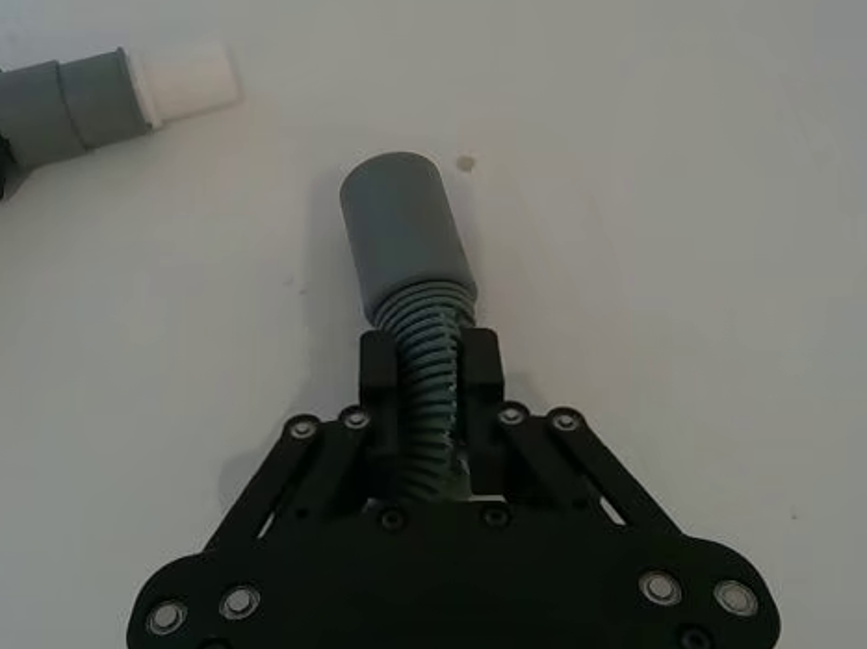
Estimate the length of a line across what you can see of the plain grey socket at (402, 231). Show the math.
True span ~ 2.5 cm
Edge pixels: (351, 248), (452, 216)
Apparent span = sqrt((452 - 351)**2 + (248 - 216)**2) = 106 px
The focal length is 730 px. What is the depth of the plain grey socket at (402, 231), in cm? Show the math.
Distance from the camera = focal length * true span / apparent span = 730 * 2.5 / 106 = 17.2 cm
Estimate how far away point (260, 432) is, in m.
0.161
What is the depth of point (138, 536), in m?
0.151
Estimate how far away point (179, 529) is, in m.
0.152
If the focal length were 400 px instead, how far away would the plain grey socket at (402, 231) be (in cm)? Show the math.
Distance from the camera = focal length * true span / apparent span = 400 * 2.5 / 106 = 9.4 cm
